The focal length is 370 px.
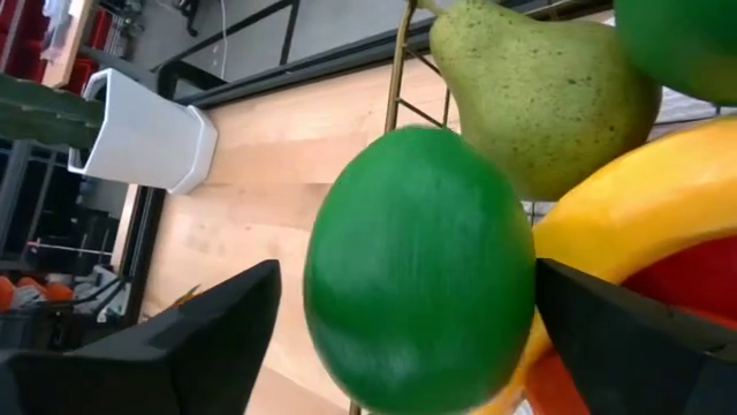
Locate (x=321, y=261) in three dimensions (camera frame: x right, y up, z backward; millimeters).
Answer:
(-12, -13, -94)

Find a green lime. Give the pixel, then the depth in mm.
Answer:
[420,271], 84 mm

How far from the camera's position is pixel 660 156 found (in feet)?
0.337

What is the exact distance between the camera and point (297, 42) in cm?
194.1

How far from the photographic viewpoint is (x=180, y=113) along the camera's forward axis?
48.8cm

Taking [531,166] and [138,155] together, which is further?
[138,155]

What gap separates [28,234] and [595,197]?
427.3 centimetres

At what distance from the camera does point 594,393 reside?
0.268 ft

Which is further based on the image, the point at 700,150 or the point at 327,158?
the point at 327,158

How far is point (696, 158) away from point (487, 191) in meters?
0.058

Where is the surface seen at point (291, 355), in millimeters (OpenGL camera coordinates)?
(-74, -137, -350)

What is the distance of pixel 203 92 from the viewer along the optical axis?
534 mm

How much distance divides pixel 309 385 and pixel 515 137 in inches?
11.23

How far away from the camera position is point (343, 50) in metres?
0.354

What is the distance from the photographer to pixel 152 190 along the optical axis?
23.34 inches

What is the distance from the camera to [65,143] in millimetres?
435

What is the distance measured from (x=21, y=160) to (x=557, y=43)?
429.8 cm

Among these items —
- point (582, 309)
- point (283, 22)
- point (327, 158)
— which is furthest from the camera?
point (283, 22)
